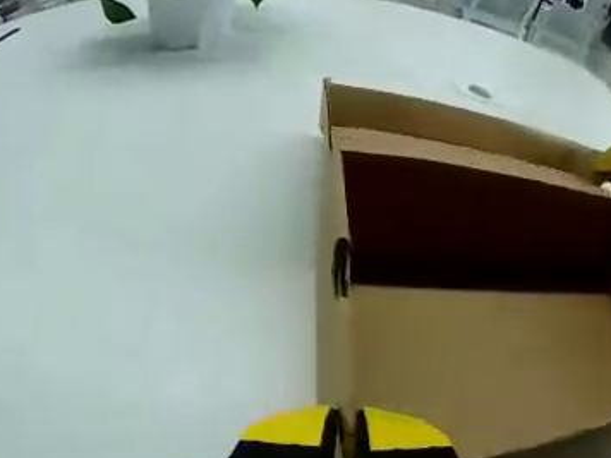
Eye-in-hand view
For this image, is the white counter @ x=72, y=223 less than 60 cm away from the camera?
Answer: Yep.
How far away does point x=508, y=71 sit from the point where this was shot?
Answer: 61.6 cm.
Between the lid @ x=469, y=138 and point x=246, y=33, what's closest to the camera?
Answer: The lid @ x=469, y=138.
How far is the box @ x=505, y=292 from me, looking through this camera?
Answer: 22.9 cm.
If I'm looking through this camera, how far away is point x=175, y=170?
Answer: 30.6 cm.
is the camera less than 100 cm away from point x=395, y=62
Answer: Yep.
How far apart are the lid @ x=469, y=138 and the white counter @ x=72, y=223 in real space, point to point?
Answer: 37.0 cm.
